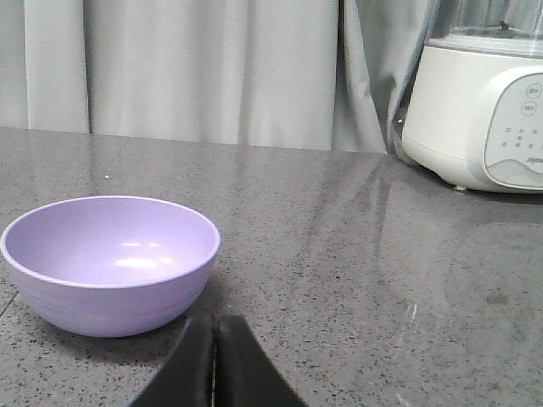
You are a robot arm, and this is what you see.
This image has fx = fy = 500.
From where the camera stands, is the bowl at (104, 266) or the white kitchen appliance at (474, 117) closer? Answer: The bowl.
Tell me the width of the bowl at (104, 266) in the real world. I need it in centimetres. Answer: About 11.2 centimetres.
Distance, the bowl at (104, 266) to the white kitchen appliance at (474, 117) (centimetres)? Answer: About 46.1 centimetres.
